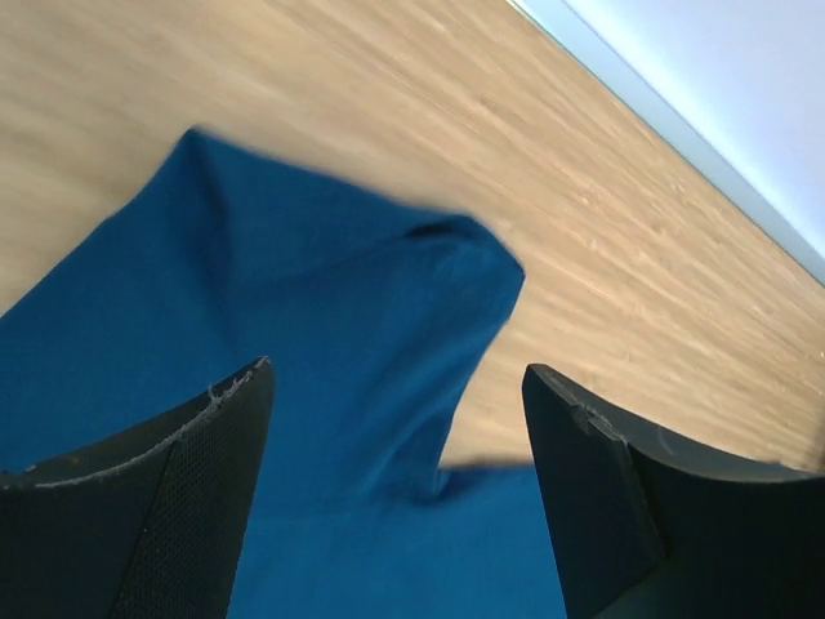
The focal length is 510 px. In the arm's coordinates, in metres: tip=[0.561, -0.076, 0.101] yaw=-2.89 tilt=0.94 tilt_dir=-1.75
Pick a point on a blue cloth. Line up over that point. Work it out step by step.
Blue cloth: at (241, 257)
Where the gripper would land: (309, 345)
Gap right in the image ≈ -0.029 m
Gap up in the image ≈ 0.037 m
Image right, in the arm's axes = (cos(yaw), sin(yaw)) = (cos(-2.89), sin(-2.89)) = (-0.969, -0.249)
Image up, in the arm's axes = (-sin(yaw), cos(yaw)) = (0.249, -0.969)
Move = gap right · image right + gap up · image up = -0.029 · (-0.969, -0.249) + 0.037 · (0.249, -0.969) = (0.037, -0.029) m
Target = tip + move = (0.561, -0.076) + (0.037, -0.029) = (0.598, -0.105) m
Distance to move = √(0.037² + (-0.029)²) = 0.047 m
Lined up already (within 0.02 m)? 0.047 ≥ 0.02, so no
